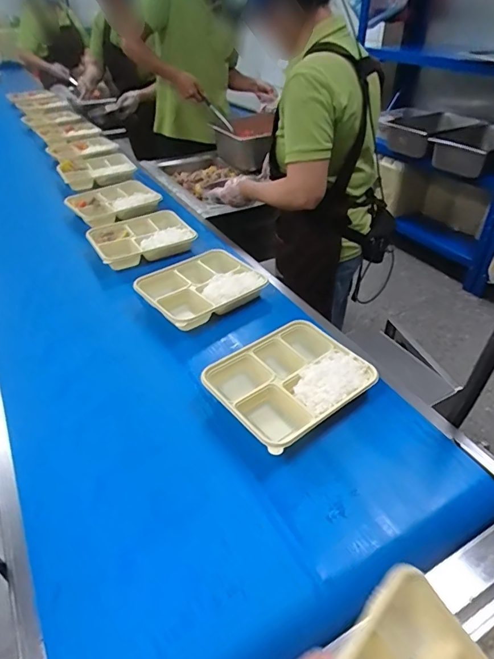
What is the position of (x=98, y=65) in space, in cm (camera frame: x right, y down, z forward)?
(-82.0, -146.1, 243.9)

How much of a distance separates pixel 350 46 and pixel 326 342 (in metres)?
0.653

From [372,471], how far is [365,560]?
125 mm

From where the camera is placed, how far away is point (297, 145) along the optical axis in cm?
100.2

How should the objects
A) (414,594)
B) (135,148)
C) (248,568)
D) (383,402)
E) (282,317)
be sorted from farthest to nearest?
(135,148)
(282,317)
(383,402)
(248,568)
(414,594)

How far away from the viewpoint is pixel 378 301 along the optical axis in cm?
227.3

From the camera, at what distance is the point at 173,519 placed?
0.616 metres

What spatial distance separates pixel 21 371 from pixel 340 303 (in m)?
0.824

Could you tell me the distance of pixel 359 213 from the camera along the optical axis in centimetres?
112.3

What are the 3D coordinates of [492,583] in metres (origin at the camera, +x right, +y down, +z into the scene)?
(0.304, 0.315, 0.547)

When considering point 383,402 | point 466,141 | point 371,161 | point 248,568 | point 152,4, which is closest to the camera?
point 248,568

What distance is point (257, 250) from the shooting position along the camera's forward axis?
5.171ft

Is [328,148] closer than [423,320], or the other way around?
[328,148]

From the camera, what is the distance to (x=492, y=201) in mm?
2026

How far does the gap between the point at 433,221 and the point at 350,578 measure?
240.7cm

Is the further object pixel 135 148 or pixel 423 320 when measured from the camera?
pixel 135 148

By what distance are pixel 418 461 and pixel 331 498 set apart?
0.517 ft

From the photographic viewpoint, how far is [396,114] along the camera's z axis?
2467mm

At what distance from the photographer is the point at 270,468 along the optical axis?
2.117 ft

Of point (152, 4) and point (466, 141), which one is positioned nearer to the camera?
point (152, 4)

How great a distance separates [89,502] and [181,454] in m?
0.149

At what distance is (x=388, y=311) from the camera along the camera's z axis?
2.210 metres

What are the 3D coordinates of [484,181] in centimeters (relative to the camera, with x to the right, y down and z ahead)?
(108.7, -67.8, 201.9)
